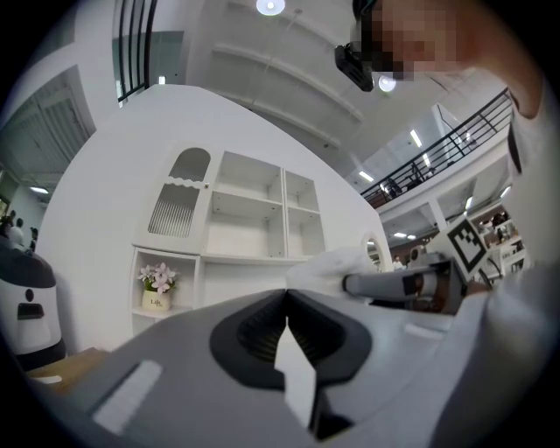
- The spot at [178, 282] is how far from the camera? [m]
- Around 0.547 meters.
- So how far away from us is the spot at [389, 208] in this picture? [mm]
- About 3111 millimeters from the camera.
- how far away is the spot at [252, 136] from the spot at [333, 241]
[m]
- They're about 1.384 meters apart.
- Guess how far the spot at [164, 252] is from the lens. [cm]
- The spot at [164, 252] sits about 41.3 centimeters away.
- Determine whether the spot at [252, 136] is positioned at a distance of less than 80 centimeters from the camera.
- No
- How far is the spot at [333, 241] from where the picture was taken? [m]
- The camera is 1.207 meters from the spot at [333, 241].
